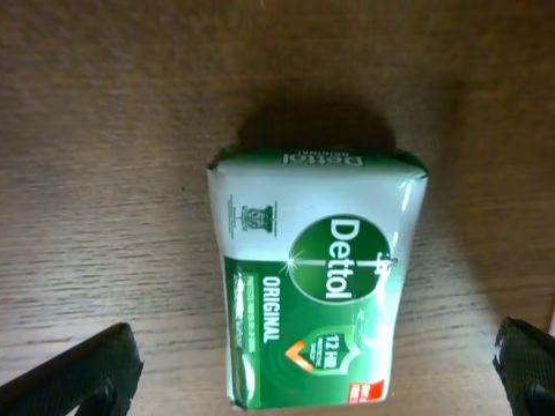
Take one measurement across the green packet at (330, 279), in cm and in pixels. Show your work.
Actual size ≈ 5.0 cm
Endpoints: (224, 279), (404, 279)
Size in the image = 404 - 224 = 180 px
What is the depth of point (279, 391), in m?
0.12
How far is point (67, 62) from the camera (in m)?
0.10
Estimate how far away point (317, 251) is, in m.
0.10
